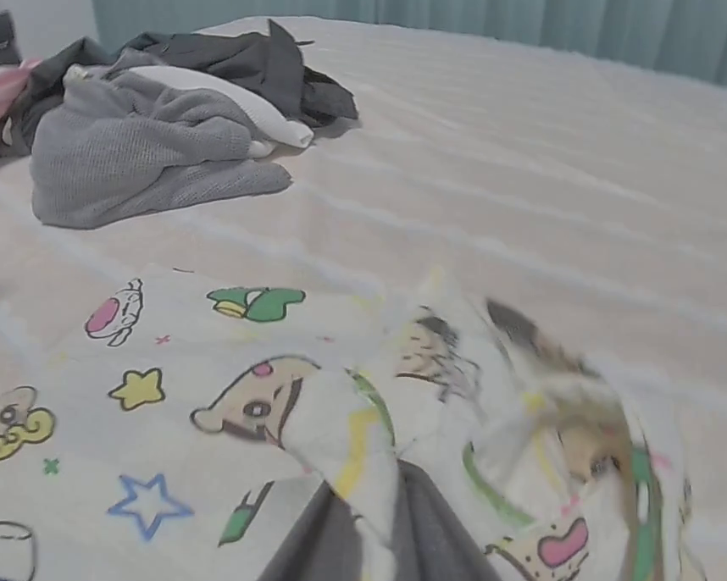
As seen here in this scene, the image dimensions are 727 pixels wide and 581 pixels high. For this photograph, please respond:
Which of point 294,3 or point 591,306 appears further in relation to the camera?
point 294,3

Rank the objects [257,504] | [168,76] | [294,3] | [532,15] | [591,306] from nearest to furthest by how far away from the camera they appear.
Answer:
[257,504]
[591,306]
[168,76]
[532,15]
[294,3]

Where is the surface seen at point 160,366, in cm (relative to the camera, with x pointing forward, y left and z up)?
(17.5, 8.5, -3.3)

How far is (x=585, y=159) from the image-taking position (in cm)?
42.7

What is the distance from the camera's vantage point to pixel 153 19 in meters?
1.713

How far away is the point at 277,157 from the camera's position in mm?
410

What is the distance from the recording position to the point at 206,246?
0.303 m

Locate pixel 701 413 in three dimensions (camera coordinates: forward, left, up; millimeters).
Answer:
(193, -175, -68)

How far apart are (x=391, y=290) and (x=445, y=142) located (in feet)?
0.825

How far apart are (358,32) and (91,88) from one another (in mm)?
890

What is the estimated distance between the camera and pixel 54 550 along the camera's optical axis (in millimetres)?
111

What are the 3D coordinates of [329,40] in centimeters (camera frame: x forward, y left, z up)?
(93.7, 8.3, 59.0)

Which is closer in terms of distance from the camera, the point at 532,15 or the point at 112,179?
the point at 112,179

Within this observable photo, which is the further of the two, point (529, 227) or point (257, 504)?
point (529, 227)

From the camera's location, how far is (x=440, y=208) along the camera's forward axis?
0.341 meters

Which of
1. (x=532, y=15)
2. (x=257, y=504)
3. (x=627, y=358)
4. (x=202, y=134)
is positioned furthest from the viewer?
(x=532, y=15)

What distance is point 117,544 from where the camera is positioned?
0.370ft

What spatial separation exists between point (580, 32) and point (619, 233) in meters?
1.194

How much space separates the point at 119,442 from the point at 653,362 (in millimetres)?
260

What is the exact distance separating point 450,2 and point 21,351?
1.490m

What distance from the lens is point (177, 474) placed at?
13.0cm

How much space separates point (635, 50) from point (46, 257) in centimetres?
152.0

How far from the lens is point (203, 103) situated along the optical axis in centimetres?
36.5
